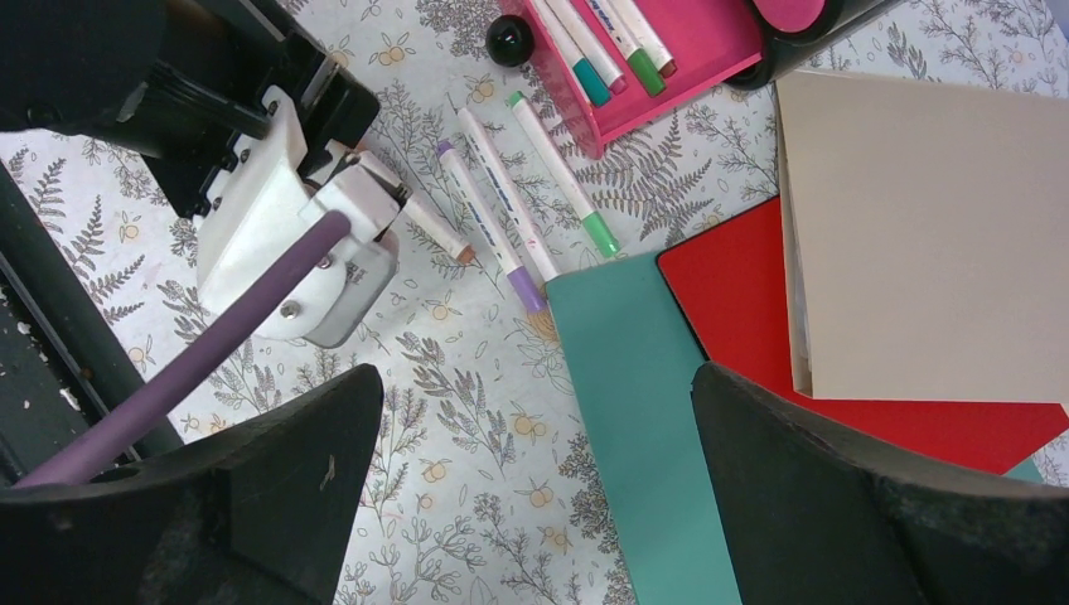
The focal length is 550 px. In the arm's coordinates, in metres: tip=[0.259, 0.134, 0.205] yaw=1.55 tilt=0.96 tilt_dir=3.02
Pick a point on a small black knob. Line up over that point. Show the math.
Small black knob: pixel (509, 37)
Spot straight below the gripper: (495, 363)
Error right in the image ~ 0.006 m
Error up in the image ~ 0.196 m
Image right, in the arm's axes = (cos(yaw), sin(yaw)) = (cos(1.55), sin(1.55)) = (0.021, 1.000)
Image up, in the arm's axes = (-sin(yaw), cos(yaw)) = (-1.000, 0.021)
Move = error right * image right + error up * image up = 0.006 * (0.021, 1.000) + 0.196 * (-1.000, 0.021) = (-0.196, 0.010) m
Goal = tip + move = (0.259, 0.134) + (-0.196, 0.010) = (0.063, 0.144) m
Length of the move = sqrt((-0.196)**2 + 0.010**2) = 0.196 m
Lined up before moving (within 0.02 m)? 0.196 >= 0.02, so no
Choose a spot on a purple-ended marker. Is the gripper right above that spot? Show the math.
Purple-ended marker: pixel (450, 158)
Spot straight below the gripper: (495, 363)
Error right in the image ~ -0.029 m
Error up in the image ~ 0.128 m
Image right, in the arm's axes = (cos(yaw), sin(yaw)) = (cos(1.55), sin(1.55)) = (0.021, 1.000)
Image up, in the arm's axes = (-sin(yaw), cos(yaw)) = (-1.000, 0.021)
Move = error right * image right + error up * image up = -0.029 * (0.021, 1.000) + 0.128 * (-1.000, 0.021) = (-0.129, -0.026) m
Goal = tip + move = (0.259, 0.134) + (-0.129, -0.026) = (0.130, 0.108) m
Length of the move = sqrt((-0.129)**2 + (-0.026)**2) = 0.132 m
Lined up (within 0.02 m)? 0.132 >= 0.02, so no
